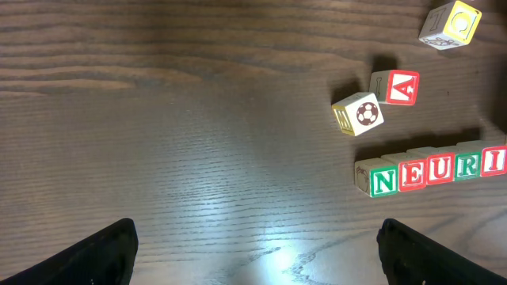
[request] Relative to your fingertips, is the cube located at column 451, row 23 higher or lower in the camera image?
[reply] higher
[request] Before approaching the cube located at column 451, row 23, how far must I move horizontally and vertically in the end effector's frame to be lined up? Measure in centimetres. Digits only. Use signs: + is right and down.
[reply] +17.6, -6.8
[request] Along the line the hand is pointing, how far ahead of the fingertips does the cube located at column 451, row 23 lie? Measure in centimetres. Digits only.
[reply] 18.1
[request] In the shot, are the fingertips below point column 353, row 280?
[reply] no
